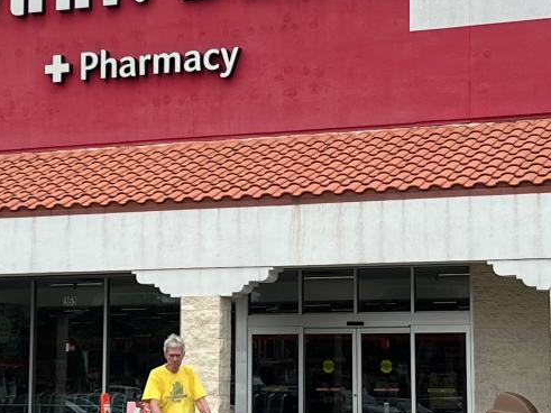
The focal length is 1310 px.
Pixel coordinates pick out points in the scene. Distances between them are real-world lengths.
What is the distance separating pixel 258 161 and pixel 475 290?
3.99m

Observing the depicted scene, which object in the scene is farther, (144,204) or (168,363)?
(144,204)

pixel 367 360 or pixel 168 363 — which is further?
pixel 367 360

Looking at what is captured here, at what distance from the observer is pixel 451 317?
21.0 meters

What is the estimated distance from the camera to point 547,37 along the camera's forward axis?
2107cm

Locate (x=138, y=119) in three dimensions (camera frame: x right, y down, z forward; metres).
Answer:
(-2.41, -1.53, 23.00)

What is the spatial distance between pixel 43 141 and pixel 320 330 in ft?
20.2

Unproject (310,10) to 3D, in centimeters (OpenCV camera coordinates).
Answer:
(59, -331, 2223)

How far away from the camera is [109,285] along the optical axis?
23.1m

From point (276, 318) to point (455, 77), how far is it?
492cm

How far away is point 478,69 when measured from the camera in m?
21.3

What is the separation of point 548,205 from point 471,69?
3.96 meters

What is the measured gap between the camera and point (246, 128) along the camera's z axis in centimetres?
2245

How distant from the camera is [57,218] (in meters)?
20.3

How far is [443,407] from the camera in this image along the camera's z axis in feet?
69.0

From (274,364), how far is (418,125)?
4624mm

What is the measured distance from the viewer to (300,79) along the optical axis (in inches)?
873

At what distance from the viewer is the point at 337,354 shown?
21580 millimetres

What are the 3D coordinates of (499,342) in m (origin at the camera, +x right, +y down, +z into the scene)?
(3.51, 2.14, 20.76)

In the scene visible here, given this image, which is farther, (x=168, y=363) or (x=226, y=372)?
(x=226, y=372)

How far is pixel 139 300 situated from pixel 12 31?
546cm
